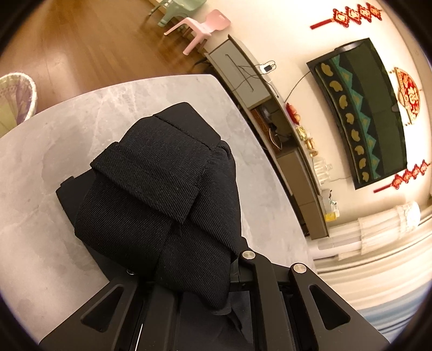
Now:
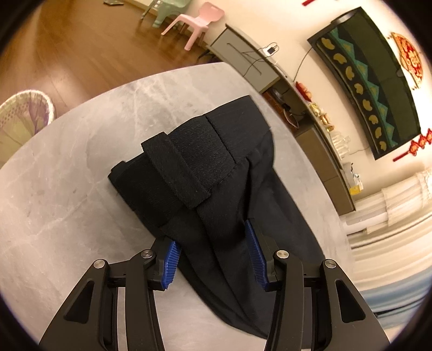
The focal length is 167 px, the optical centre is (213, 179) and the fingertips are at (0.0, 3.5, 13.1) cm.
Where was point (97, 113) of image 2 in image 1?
[60, 121]
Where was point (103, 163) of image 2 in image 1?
[55, 176]
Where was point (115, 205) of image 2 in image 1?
[61, 219]
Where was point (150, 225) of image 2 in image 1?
[86, 244]
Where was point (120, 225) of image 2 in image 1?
[65, 239]
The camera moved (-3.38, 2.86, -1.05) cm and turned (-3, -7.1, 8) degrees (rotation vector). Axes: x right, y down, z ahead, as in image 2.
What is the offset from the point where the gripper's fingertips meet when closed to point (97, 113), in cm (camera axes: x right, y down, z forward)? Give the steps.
In image 1: (60, 121)
Lens distortion: too large to triangulate
Estimated depth ≈ 15.3 cm
Right of the camera ≈ -14.0 cm
Down from the camera ≈ -7.9 cm
Offset = (right, down, depth) − fingertips = (-14.0, -7.9, 15.3) − (0.0, 3.5, 13.1) = (-14.0, -11.4, 2.2) cm
If I closed now, would that point be between the fingertips? no
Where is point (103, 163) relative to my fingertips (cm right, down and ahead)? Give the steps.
In image 1: (55, 176)
Lens distortion: too large to triangulate
Estimated depth ≈ 14.4 cm
Right of the camera ≈ -11.4 cm
Down from the camera ≈ -1.6 cm
Offset = (right, down, depth) − fingertips = (-11.4, -1.6, 14.4) − (0.0, 3.5, 13.1) = (-11.4, -5.1, 1.3) cm
If I closed now, would that point be between the fingertips? no
